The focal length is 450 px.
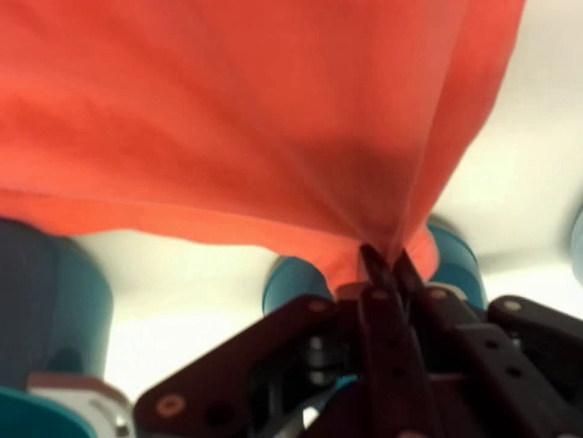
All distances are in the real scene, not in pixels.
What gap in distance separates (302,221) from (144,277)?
0.114 meters

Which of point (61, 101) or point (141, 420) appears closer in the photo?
point (141, 420)

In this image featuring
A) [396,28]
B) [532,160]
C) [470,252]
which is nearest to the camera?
[396,28]

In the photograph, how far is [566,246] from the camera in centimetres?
27.9

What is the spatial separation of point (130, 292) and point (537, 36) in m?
0.234

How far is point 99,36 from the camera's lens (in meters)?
0.150

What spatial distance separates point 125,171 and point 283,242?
0.073 m

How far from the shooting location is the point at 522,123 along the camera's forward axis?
20.5 cm

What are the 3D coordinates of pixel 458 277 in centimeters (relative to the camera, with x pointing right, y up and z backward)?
(9.0, -3.1, -23.8)

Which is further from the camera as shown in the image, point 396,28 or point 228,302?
point 228,302

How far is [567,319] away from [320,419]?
0.072m

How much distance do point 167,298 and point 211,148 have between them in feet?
0.414

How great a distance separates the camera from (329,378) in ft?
0.406

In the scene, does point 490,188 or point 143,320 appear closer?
point 490,188

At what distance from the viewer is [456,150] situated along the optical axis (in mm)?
166

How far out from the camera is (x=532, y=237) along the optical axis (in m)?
0.269

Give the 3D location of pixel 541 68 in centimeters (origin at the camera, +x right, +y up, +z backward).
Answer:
(10.4, 6.3, -18.6)

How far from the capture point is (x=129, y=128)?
16.9 cm

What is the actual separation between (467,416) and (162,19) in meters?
0.143

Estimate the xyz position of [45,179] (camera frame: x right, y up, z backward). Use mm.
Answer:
(-96, 15, -175)

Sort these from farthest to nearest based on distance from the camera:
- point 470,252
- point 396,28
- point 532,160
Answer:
point 470,252 > point 532,160 > point 396,28

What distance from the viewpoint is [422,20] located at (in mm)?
148

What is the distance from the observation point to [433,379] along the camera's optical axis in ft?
0.310
